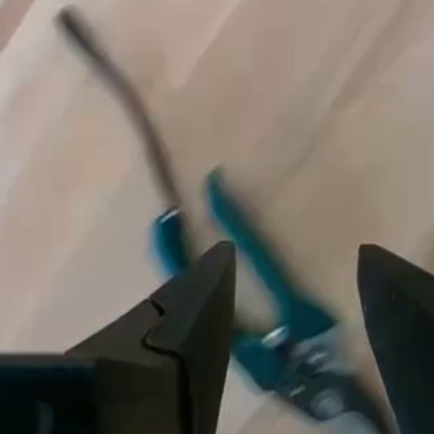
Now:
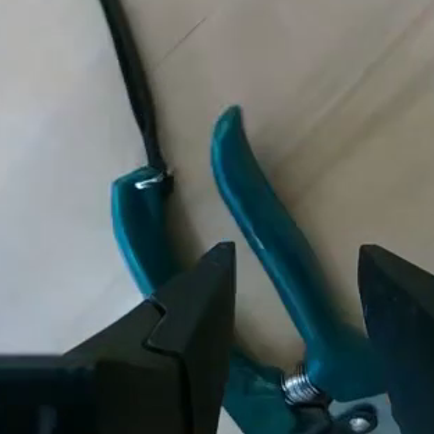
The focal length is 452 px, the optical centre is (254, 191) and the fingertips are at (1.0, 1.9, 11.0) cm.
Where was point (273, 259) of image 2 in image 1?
[253, 258]
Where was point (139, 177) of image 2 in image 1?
[164, 214]
